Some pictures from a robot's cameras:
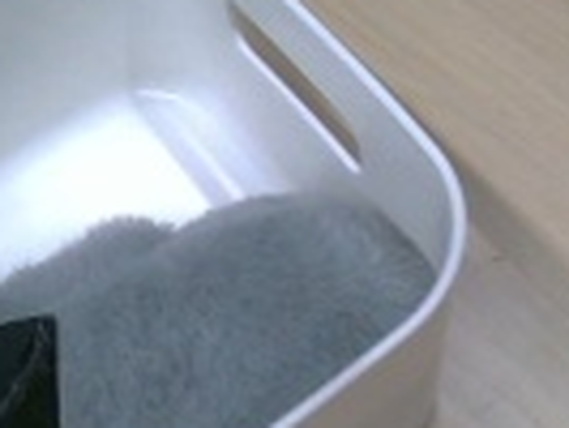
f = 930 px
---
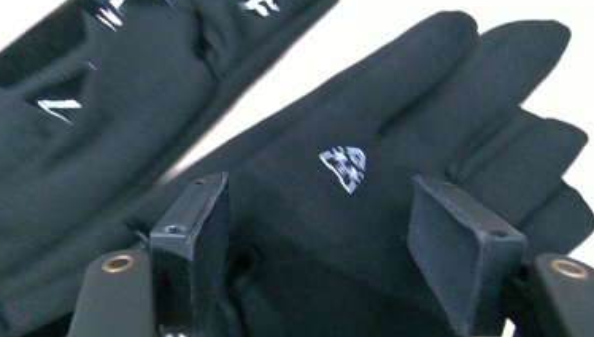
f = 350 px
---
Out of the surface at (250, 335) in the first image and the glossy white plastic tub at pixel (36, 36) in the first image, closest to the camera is the surface at (250, 335) in the first image.
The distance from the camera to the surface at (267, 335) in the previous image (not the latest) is 9 in.
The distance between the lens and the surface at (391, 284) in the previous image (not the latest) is 9 in.
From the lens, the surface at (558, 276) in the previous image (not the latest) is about 12 in away.
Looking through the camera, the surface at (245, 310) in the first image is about 9 in away.
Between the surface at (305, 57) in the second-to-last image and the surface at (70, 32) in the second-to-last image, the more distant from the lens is the surface at (70, 32) in the second-to-last image.
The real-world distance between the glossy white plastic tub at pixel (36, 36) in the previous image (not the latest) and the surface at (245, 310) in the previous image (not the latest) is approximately 6 in.
